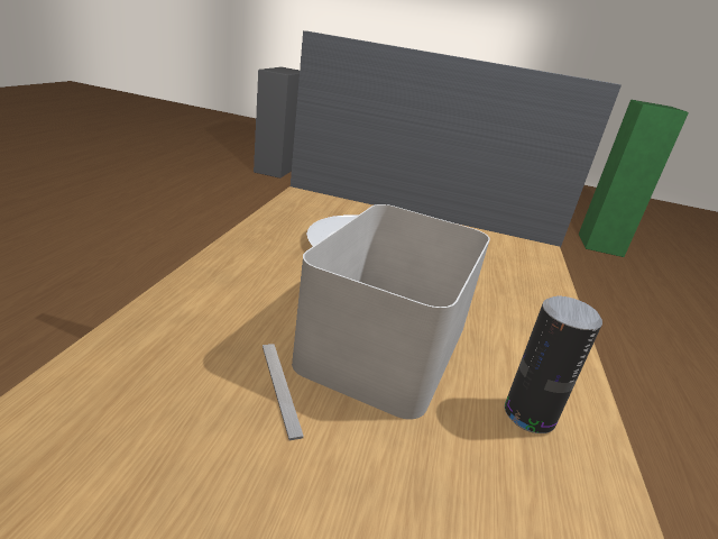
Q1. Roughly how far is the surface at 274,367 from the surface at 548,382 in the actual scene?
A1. 27 cm.

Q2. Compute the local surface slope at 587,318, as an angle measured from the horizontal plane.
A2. 2°.

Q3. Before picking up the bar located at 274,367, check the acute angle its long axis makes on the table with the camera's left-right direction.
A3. 70°.

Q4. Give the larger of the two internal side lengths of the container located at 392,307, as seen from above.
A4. 22 cm.

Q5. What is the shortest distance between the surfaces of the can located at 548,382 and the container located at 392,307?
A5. 7 cm.

